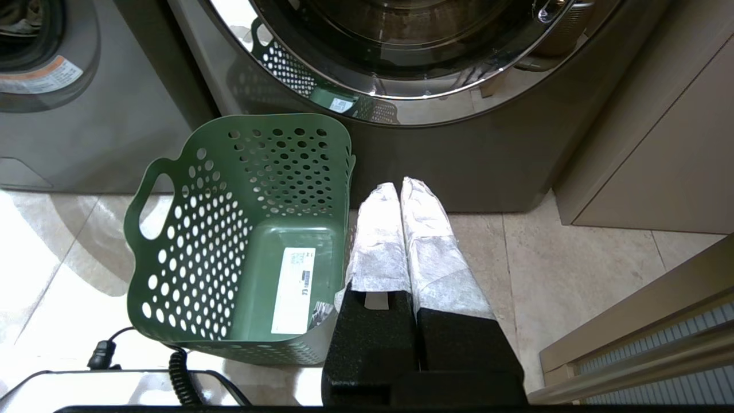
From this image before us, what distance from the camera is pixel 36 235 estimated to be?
0.88 meters

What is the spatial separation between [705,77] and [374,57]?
463mm

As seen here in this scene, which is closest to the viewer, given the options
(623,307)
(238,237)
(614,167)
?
(623,307)

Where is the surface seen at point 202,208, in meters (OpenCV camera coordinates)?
(-0.288, 0.007, 0.638)

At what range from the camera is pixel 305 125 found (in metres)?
0.65

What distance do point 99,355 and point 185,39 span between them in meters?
0.60

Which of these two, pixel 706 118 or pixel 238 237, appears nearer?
pixel 706 118

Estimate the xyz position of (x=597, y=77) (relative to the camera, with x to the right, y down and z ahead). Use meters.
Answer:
(0.331, -0.185, 0.537)

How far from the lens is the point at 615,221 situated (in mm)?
806

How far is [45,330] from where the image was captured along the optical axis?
75.1cm

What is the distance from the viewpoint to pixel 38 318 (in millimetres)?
765

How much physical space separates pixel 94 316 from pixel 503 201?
898 mm

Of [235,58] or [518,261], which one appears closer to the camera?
[235,58]

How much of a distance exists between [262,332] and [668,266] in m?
0.88

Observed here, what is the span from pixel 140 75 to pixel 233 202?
274mm

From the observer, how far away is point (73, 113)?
69.9 centimetres

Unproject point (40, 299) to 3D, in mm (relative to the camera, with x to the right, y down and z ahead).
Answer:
(-708, 206, 788)

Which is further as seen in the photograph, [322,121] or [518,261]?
[518,261]

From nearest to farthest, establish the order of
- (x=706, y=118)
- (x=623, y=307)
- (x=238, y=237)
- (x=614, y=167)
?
(x=623, y=307) < (x=706, y=118) < (x=614, y=167) < (x=238, y=237)

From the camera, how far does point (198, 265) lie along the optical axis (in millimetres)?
625

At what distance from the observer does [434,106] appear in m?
0.58

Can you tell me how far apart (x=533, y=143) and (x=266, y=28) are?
474 millimetres

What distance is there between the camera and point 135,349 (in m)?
0.72
